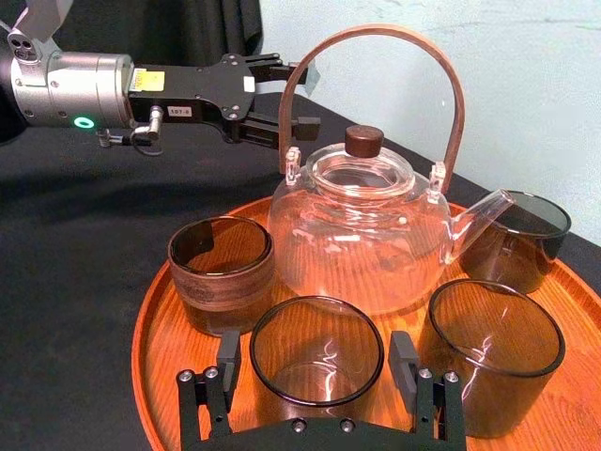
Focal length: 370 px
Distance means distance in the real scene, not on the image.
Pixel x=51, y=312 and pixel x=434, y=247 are 29 cm apart.
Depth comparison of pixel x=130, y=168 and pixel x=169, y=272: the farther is pixel x=130, y=168.
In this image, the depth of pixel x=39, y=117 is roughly 29 cm.
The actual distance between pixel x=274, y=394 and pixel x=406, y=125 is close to 51 cm.
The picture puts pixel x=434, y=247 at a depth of 26 cm.
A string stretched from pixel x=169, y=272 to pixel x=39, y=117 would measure 16 cm.
